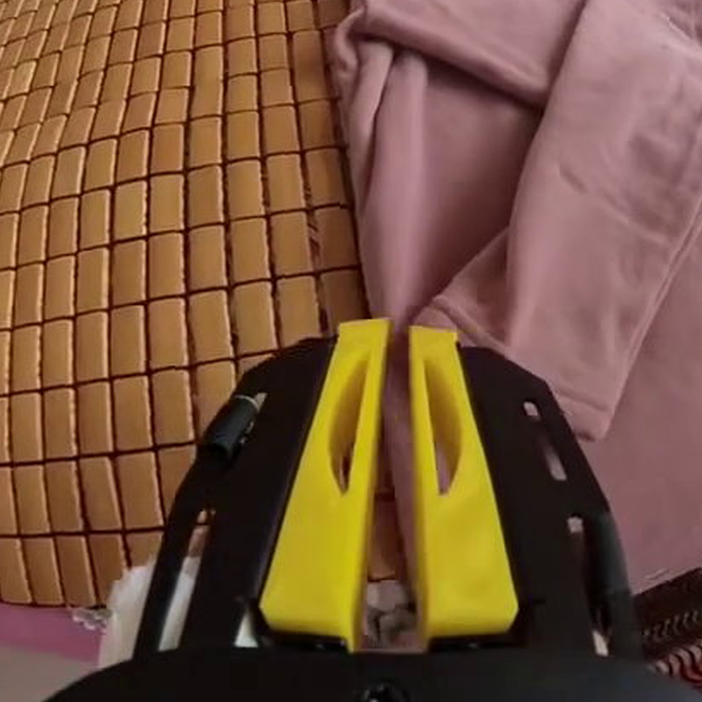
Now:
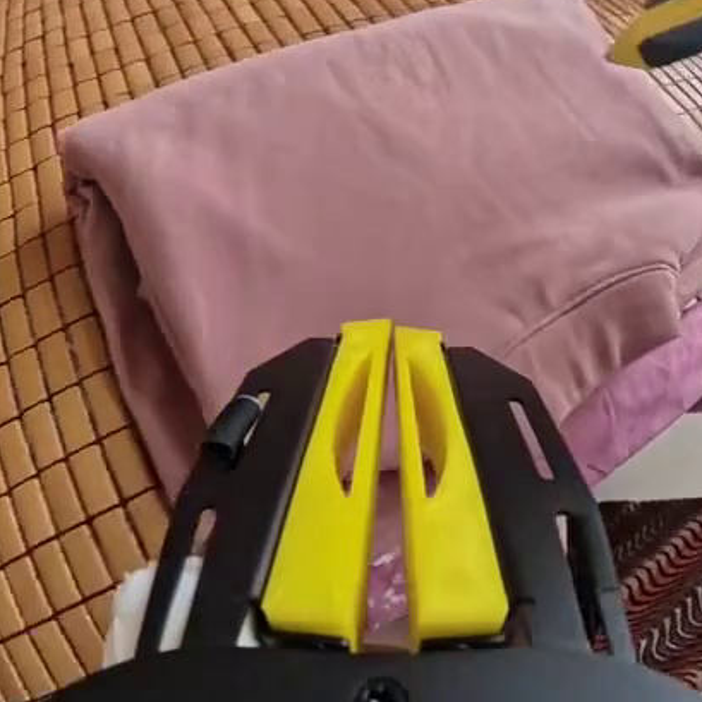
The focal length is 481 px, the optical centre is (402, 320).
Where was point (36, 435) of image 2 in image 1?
[234, 320]
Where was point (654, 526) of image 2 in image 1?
out of view
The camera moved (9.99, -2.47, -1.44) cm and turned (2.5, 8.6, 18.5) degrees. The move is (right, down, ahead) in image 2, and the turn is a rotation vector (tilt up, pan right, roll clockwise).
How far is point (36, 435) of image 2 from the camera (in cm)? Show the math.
In image 1: (234, 320)
Lens distortion: too large to triangulate
Depth by eye ≈ 22.1 cm
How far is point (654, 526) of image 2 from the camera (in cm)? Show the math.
In image 1: out of view, so can't triangulate
Depth by eye ≈ 45.7 cm
